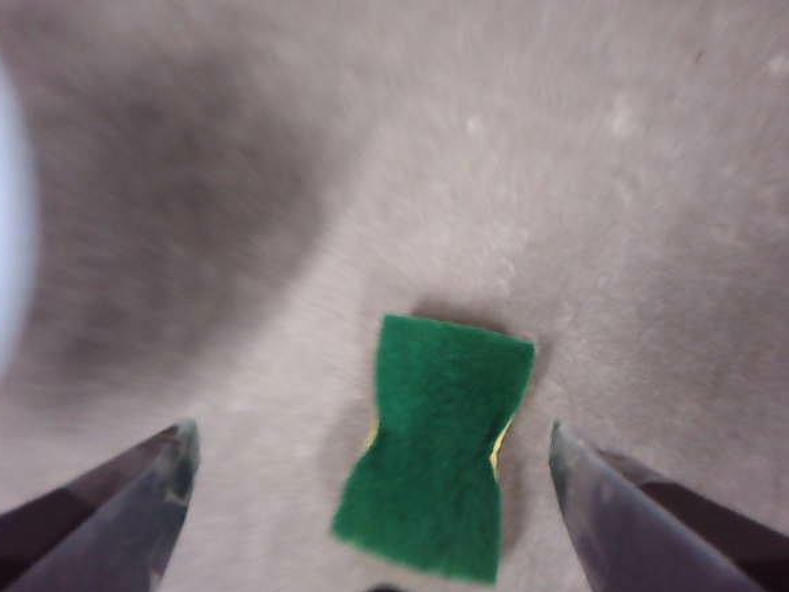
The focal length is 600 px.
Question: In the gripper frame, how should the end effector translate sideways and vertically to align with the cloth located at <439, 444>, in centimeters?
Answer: 2.7 centimeters to the right, 6.7 centimeters down

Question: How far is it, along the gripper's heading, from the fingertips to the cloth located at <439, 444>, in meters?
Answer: 0.098 meters

